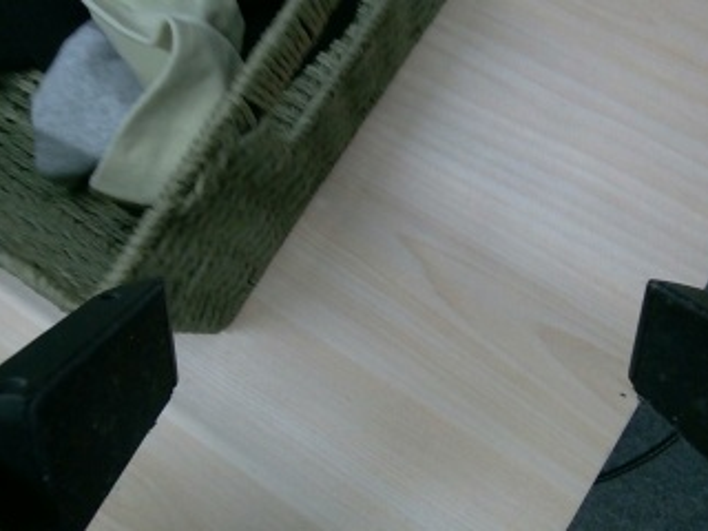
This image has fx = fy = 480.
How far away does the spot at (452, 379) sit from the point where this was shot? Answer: around 24.5 centimetres
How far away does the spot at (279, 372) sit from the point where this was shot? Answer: around 25.7 centimetres
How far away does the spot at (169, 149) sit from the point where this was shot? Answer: around 21.3 centimetres
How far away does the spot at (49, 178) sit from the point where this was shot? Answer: around 25.4 centimetres
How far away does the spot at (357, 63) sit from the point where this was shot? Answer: around 20.5 centimetres
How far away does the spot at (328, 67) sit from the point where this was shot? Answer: around 26.7 centimetres
